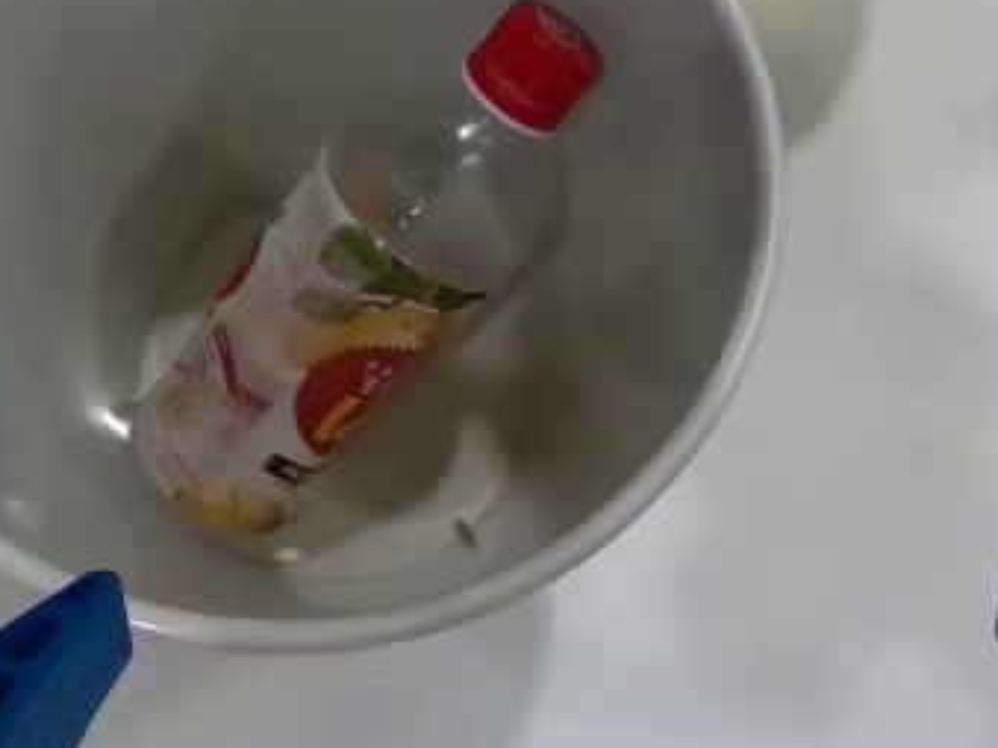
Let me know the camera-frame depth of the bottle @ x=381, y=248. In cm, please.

~31.9 centimeters.

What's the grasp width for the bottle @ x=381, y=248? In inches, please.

~2.4 inches.

